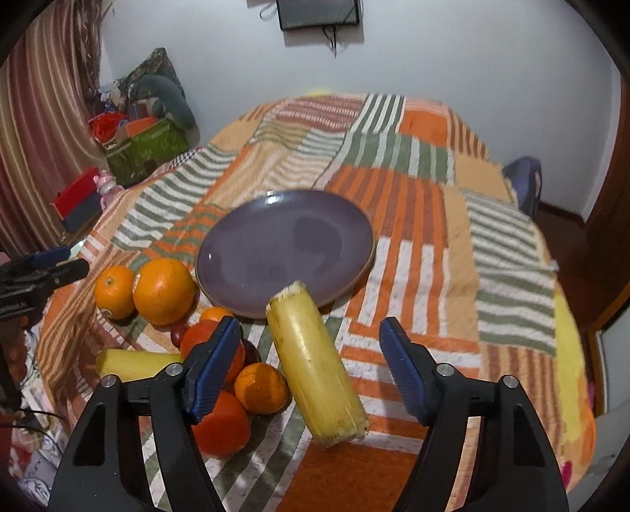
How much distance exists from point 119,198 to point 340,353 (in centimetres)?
47.0

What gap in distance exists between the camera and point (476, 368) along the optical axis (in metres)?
0.142

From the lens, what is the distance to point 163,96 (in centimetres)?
107.2

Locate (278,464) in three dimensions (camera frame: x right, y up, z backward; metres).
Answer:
(-0.018, -0.125, -0.111)

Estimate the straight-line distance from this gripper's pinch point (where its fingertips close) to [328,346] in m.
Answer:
0.026

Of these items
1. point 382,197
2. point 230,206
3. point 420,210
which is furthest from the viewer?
point 230,206

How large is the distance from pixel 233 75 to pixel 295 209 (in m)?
1.353

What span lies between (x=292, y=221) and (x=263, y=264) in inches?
2.75

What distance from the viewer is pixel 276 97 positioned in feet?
3.795

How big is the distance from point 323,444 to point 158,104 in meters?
1.741

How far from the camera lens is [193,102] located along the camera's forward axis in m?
1.235

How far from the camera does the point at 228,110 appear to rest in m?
1.258

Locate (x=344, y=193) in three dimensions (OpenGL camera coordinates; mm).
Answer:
(50, 93, -322)

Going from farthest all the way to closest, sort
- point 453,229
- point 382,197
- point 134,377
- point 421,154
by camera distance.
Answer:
1. point 421,154
2. point 382,197
3. point 453,229
4. point 134,377

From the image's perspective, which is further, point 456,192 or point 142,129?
point 142,129

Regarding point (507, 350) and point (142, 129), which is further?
point (142, 129)

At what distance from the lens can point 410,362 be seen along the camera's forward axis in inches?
3.06

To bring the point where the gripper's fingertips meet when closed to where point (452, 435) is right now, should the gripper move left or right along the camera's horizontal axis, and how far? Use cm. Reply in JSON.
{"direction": "right", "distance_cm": 3.7}

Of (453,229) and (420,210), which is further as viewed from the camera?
(420,210)

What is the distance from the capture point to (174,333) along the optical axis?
0.592ft

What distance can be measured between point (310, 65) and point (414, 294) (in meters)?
1.309

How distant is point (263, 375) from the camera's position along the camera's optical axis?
0.467 feet

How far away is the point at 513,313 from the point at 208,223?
1.224ft

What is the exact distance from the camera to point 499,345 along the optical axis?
0.152m

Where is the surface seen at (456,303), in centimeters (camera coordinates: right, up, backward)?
(13.9, -3.9, -19.4)

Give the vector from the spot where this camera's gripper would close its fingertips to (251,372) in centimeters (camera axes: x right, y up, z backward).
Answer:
(-3.7, -3.5, -1.3)

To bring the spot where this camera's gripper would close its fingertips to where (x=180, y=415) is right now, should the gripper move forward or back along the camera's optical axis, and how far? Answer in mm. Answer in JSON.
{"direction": "back", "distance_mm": 78}
